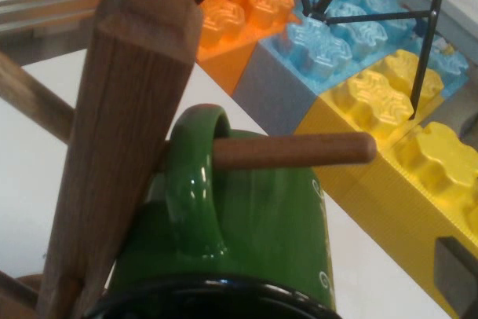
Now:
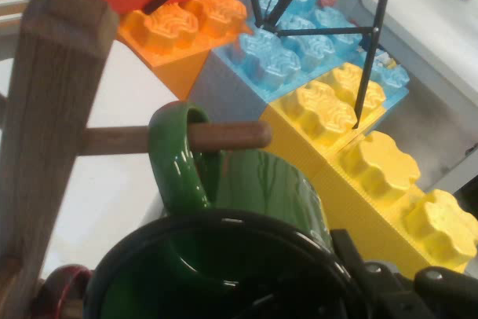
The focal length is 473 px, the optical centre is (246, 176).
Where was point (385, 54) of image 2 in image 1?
[442, 40]
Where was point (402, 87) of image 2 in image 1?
[461, 74]
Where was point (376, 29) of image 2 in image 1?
[434, 13]
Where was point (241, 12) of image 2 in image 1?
[288, 1]
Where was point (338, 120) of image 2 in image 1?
[393, 111]
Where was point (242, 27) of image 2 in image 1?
[290, 16]
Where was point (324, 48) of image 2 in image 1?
[376, 35]
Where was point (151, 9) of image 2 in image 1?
[197, 1]
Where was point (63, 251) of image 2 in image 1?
hidden
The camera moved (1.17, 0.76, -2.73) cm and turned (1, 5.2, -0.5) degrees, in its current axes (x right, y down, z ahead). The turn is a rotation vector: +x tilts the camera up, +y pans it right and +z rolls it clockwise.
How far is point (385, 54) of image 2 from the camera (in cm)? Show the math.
Same point in image 1: (442, 40)
Lens distortion: small
Without the rotation = (442, 40) rotated by (-1, -5.2, 0.5) degrees = (394, 55)
Parallax in x = 394 - 385 = 9 px, too small to triangulate
Depth ≈ 123.8 cm
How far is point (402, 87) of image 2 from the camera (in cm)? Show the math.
Same point in image 1: (461, 74)
Lens distortion: small
Without the rotation = (461, 74) rotated by (-1, -5.2, 0.5) degrees = (411, 88)
Parallax in x = 411 - 402 = 9 px, too small to triangulate
Depth ≈ 123.1 cm
